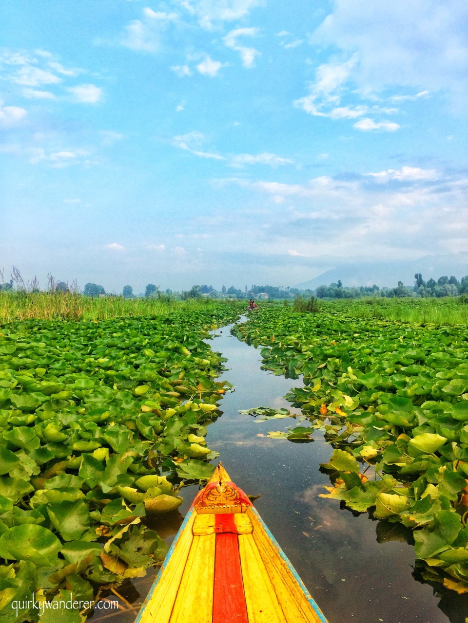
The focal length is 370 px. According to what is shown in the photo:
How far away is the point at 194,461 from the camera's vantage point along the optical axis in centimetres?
319

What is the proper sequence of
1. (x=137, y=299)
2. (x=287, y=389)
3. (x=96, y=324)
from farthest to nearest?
(x=137, y=299) > (x=96, y=324) > (x=287, y=389)

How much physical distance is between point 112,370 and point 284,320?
10.5m

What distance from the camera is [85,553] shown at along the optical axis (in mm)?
1951

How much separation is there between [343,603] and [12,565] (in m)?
1.75

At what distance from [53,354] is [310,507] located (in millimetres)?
4719

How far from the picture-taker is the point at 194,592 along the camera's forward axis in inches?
67.6

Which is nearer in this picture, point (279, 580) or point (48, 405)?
point (279, 580)

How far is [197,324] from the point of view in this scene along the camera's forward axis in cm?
1429

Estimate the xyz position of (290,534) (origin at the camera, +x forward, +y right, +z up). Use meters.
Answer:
(2.65, 0.40, -1.61)

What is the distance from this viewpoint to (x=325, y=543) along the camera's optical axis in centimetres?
254

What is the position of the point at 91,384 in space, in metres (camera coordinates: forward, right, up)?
(4.25, -1.64, -0.84)

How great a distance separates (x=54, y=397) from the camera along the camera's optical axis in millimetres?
3652

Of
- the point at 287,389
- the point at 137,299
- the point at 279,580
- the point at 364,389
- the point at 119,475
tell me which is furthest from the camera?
the point at 137,299

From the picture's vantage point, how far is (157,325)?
431 inches

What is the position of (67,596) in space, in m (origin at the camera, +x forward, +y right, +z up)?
(1.78, -0.81, -1.38)

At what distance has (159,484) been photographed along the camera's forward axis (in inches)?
107

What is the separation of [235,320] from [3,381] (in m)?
18.6

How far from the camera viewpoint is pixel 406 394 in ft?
13.3

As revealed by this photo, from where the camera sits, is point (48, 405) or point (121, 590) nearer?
point (121, 590)

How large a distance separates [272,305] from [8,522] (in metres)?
37.9

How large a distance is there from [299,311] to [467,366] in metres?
16.2

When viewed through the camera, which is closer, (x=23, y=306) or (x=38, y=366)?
(x=38, y=366)
